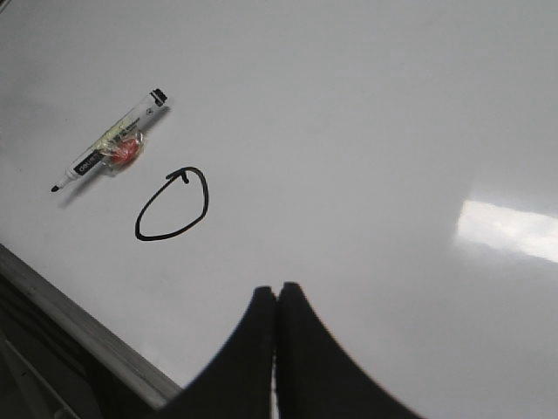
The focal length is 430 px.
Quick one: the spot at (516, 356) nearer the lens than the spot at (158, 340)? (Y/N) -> Y
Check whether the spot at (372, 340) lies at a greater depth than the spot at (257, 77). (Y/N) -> N
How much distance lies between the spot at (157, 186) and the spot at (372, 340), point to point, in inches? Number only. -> 9.1
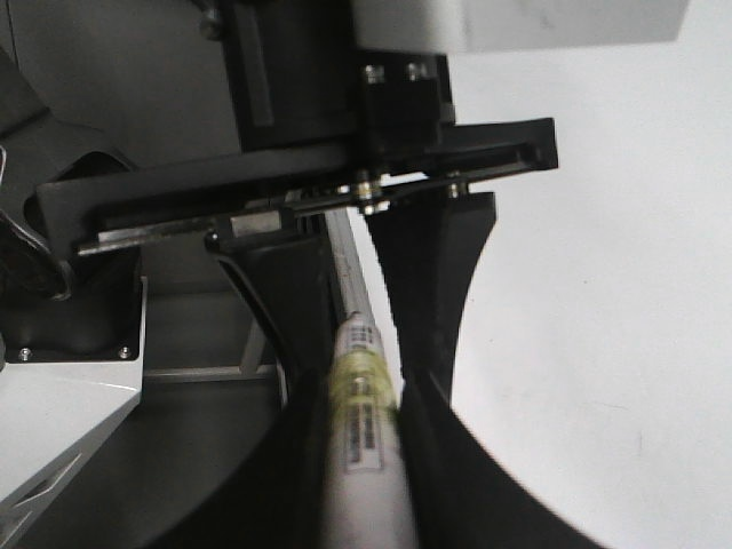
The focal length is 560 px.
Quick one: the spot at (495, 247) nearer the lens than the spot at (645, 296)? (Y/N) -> N
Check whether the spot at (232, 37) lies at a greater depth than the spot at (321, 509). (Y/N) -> Y
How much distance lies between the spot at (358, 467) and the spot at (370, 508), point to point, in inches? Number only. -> 0.3
